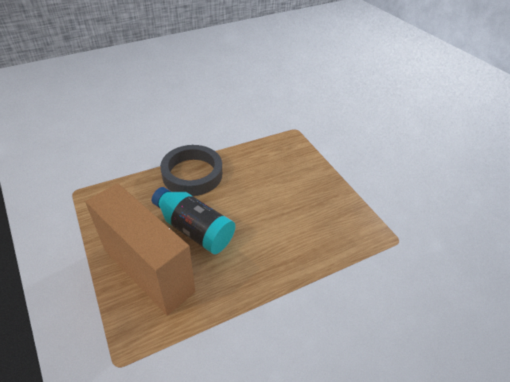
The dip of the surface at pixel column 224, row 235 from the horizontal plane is 90°.
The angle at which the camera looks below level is 46°.
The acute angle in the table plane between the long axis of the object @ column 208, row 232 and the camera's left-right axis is 37°.
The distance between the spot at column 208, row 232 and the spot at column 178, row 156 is 199 millimetres.
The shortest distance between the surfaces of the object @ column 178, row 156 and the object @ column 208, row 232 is 20 millimetres.
